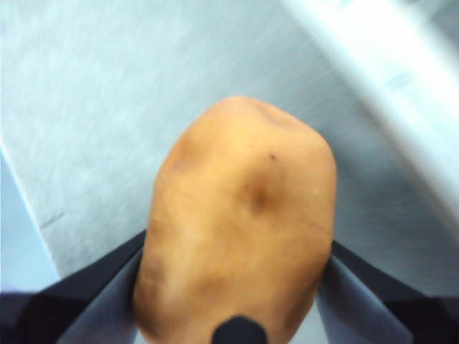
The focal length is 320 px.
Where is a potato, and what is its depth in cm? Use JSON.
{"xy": [238, 243], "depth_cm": 7.9}
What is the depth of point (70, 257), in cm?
21.0
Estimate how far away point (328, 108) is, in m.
0.200
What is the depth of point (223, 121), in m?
0.091
